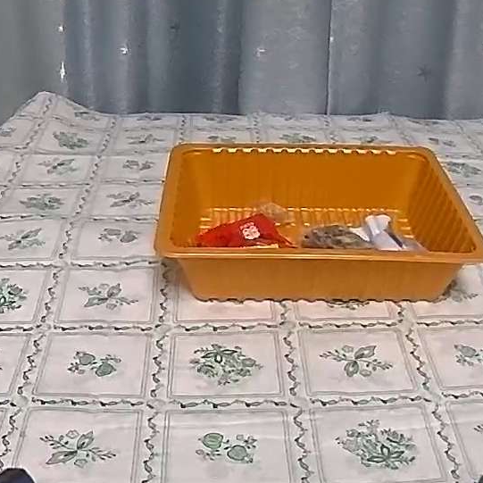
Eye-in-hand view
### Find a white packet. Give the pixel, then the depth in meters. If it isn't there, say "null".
x=387, y=233, 0.620 metres

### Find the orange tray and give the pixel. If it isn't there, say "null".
x=320, y=282

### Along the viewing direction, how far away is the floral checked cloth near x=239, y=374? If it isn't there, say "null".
0.502 metres

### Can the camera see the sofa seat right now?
no

